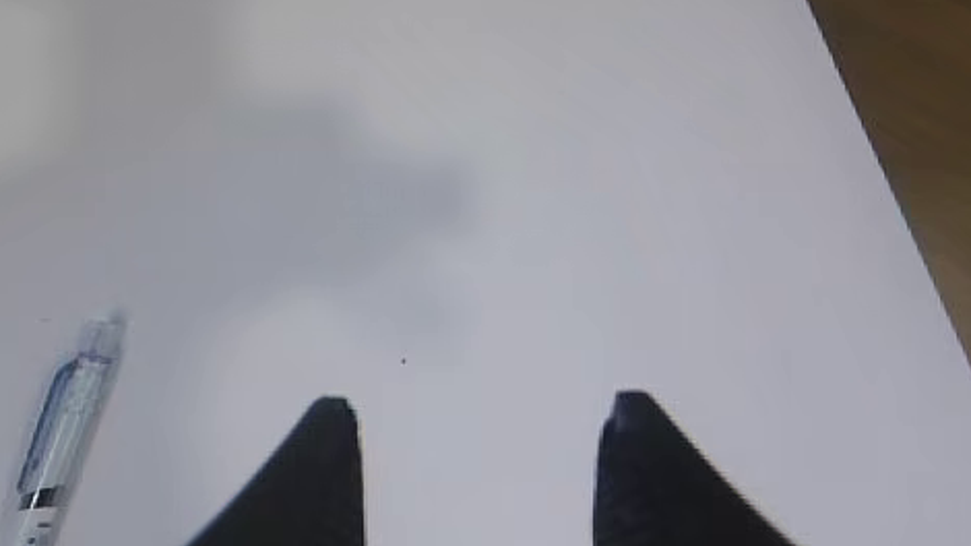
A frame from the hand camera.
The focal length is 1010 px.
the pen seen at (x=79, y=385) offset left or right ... Left 12.7 cm
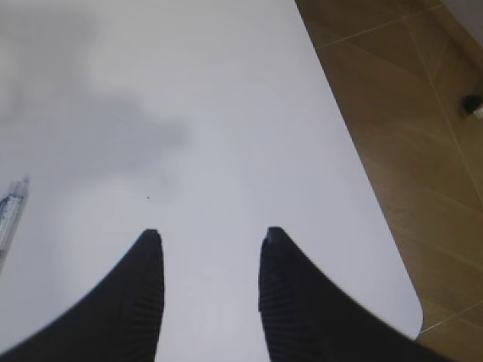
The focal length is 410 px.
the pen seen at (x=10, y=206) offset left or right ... Left 15.2 cm
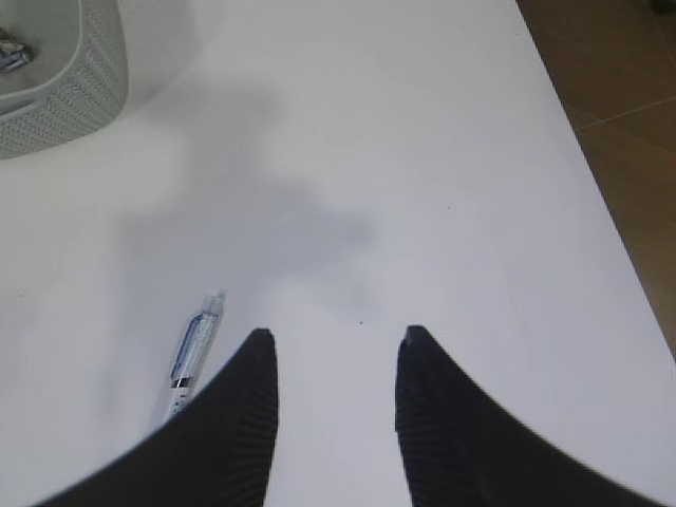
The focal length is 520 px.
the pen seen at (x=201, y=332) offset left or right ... Left 8.6 cm
